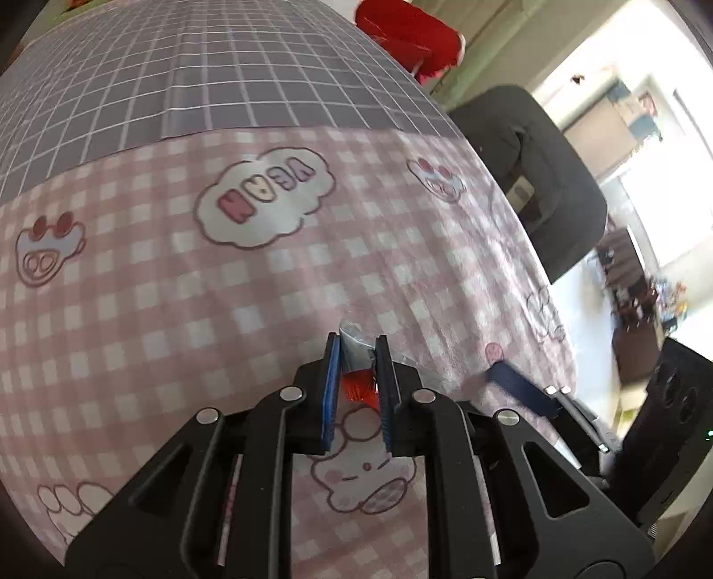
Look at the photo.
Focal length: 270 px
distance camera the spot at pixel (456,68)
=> 154 centimeters
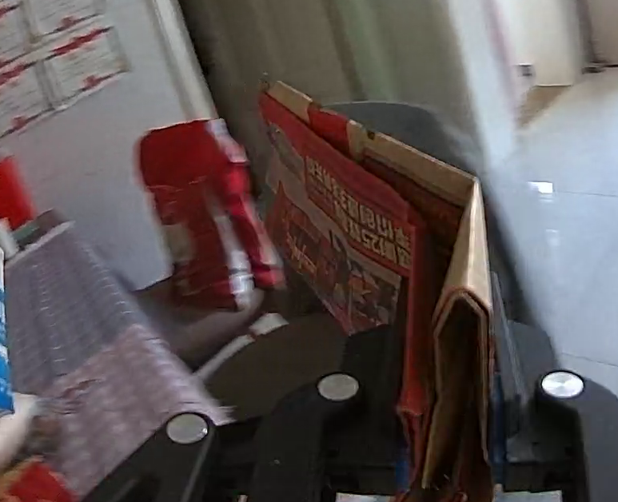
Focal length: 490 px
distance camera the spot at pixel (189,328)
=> 110 centimeters
